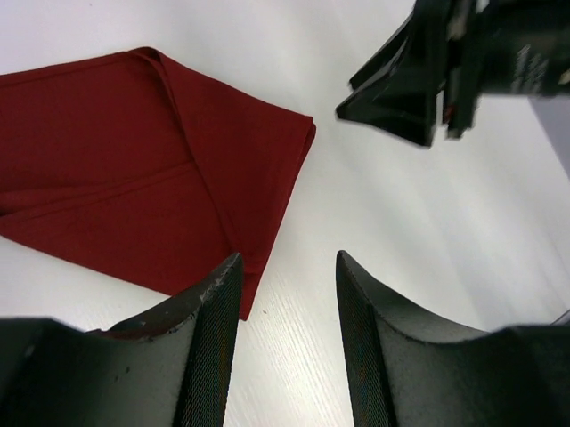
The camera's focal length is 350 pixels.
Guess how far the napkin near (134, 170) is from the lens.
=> The camera is separated from the napkin near (134, 170) by 35.4 cm.
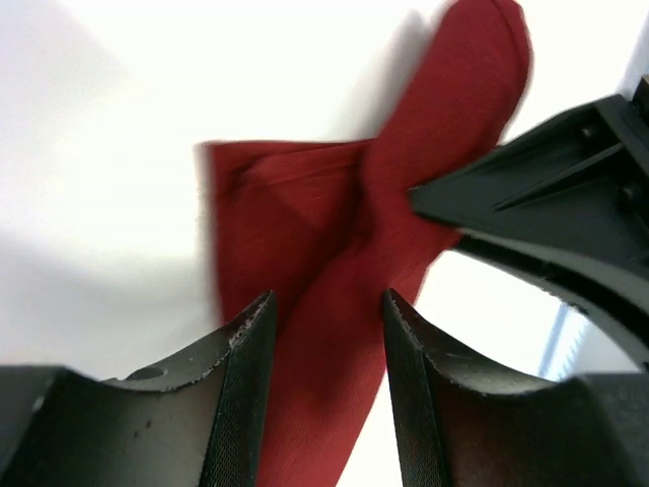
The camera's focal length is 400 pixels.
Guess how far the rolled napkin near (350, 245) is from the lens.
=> The camera is separated from the rolled napkin near (350, 245) by 17.4 cm.
